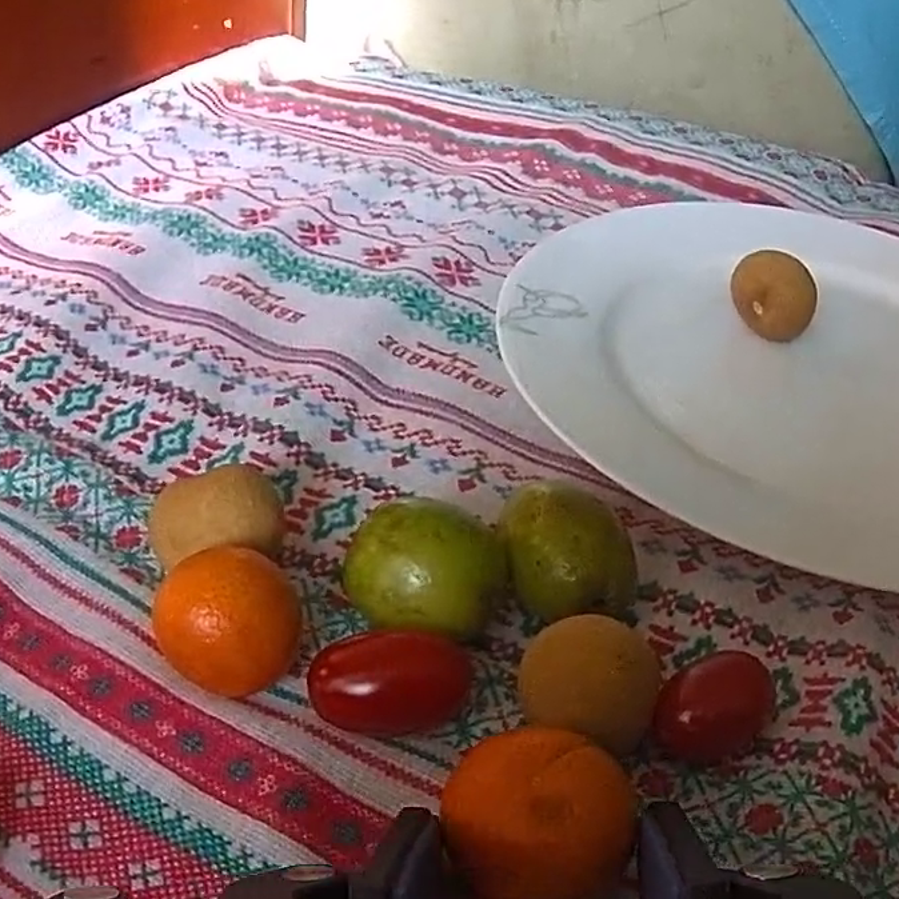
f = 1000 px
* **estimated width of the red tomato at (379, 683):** 1.9 cm
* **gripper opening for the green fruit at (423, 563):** 3.2 cm
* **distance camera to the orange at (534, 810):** 14.4 cm
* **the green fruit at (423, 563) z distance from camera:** 18.9 cm
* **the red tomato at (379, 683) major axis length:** 3.0 cm
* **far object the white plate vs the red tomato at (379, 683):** The white plate
